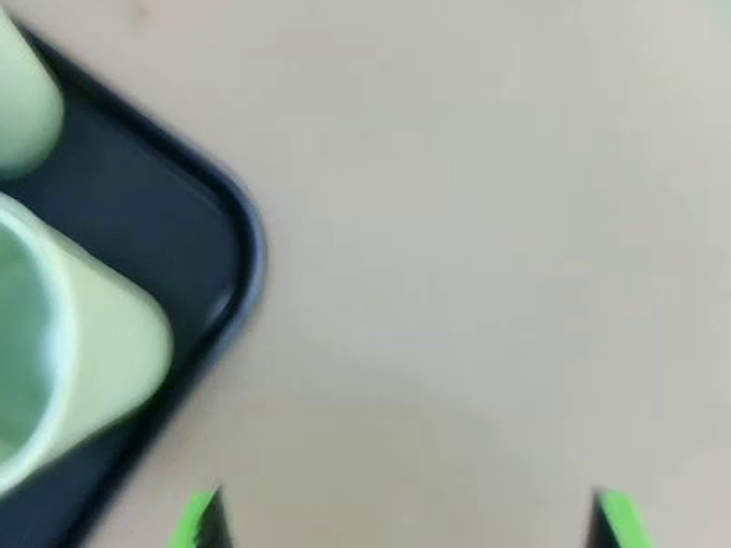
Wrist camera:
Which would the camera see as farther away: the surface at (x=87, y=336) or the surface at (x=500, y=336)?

surface at (x=500, y=336)

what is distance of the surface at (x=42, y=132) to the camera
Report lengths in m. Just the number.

0.300

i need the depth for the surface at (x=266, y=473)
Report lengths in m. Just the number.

0.307

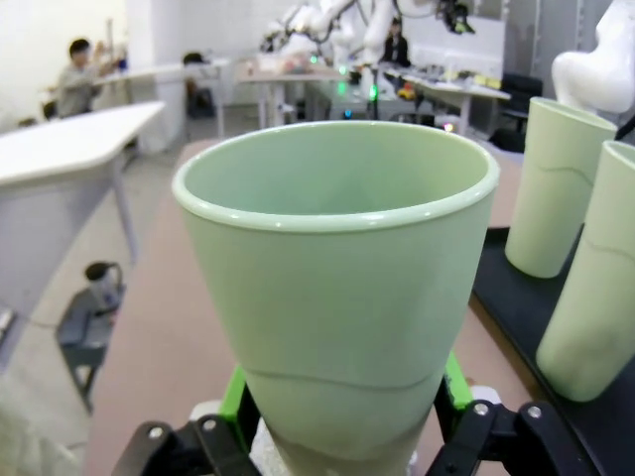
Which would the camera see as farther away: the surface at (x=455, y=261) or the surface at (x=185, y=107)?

surface at (x=185, y=107)

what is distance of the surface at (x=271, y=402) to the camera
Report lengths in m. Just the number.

0.094

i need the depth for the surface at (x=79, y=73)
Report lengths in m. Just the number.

2.280

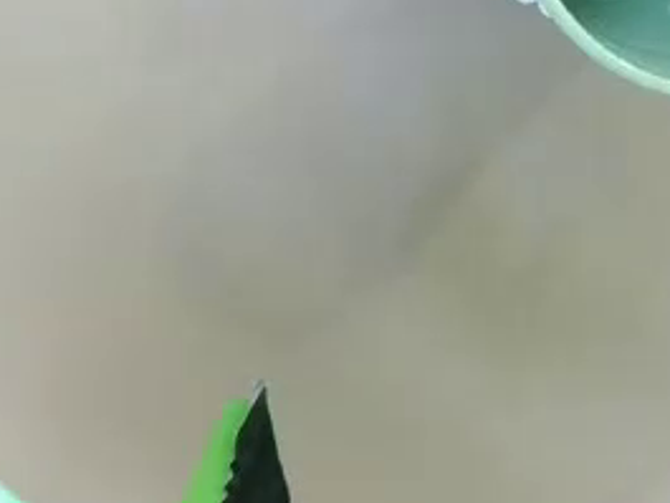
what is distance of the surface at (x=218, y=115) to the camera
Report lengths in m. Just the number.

0.352

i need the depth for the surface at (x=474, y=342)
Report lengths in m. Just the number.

0.369

